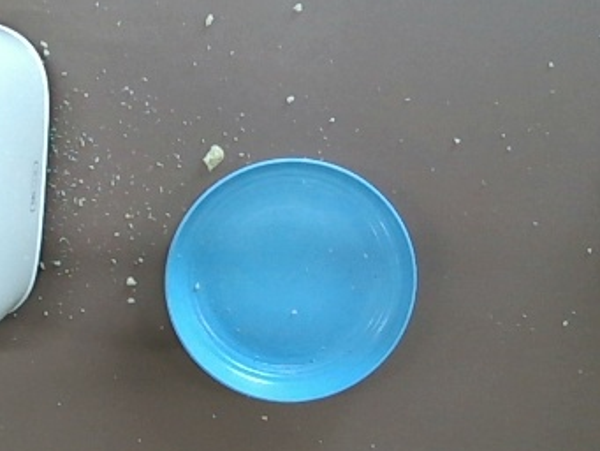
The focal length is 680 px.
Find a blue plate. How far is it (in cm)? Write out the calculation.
Position in the image: (291, 275)
Edges: (166, 280), (416, 280)
Size in the image = 416 - 166 = 250 px
Actual size ≈ 19.9 cm
Depth = focal length · actual size / size in the image = 680 · 19.9 / 250 = 54.1 cm
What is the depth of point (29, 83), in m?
0.48
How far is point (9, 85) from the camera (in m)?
0.43
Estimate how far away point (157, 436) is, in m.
0.59
